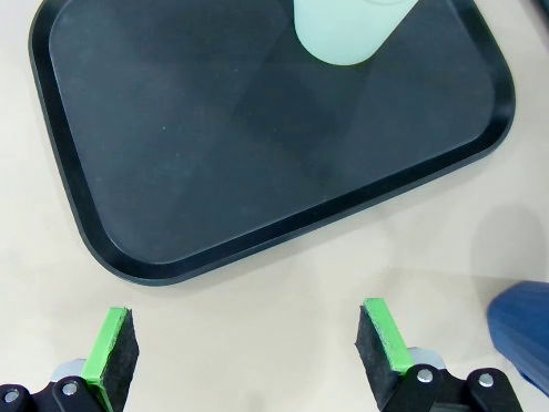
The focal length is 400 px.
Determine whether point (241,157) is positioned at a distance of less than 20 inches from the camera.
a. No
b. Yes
b. Yes
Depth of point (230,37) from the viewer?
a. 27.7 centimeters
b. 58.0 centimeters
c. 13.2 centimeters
a. 27.7 centimeters
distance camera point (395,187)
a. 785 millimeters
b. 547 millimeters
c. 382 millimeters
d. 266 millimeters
d. 266 millimeters
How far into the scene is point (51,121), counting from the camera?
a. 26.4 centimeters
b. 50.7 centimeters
a. 26.4 centimeters
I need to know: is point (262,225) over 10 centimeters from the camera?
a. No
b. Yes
b. Yes
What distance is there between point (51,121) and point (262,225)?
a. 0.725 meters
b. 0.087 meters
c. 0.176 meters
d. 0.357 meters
c. 0.176 meters
